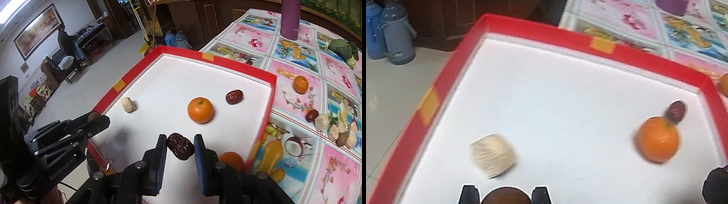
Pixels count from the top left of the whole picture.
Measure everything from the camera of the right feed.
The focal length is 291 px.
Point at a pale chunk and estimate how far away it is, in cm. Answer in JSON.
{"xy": [493, 155], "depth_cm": 17.4}
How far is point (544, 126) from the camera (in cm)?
22.3
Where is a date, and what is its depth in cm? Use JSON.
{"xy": [675, 110], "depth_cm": 23.1}
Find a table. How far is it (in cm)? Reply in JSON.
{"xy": [686, 31], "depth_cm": 40.5}
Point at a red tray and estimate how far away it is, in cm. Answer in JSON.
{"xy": [414, 121], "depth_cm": 18.2}
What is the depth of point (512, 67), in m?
0.272
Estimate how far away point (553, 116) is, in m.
0.231
